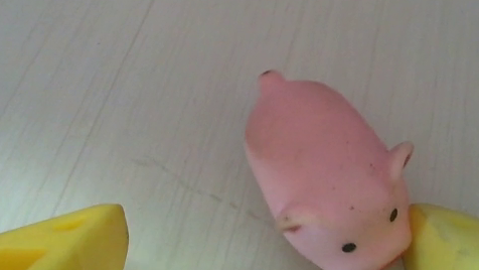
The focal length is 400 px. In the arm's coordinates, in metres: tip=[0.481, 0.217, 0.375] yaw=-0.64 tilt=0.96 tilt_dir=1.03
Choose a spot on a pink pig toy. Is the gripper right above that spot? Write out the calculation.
Pink pig toy: at (329, 179)
Going straight down, the gripper lands at: (270, 228)
Gap right in the image ≈ 0.015 m
Gap up in the image ≈ 0.005 m
Image right, in the arm's axes = (cos(yaw), sin(yaw)) = (cos(-0.64), sin(-0.64)) = (0.802, -0.597)
Image up, in the arm's axes = (-sin(yaw), cos(yaw)) = (0.597, 0.802)
Move = gap right * image right + gap up * image up = 0.015 * (0.802, -0.597) + 0.005 * (0.597, 0.802) = (0.015, -0.005) m
New position = tip + move = (0.481, 0.217) + (0.015, -0.005) = (0.496, 0.212) m
Distance to move = sqrt(0.015^2 + (-0.005)^2) = 0.016 m
Lined up (within 0.02 m)? 0.016 < 0.02, so yes
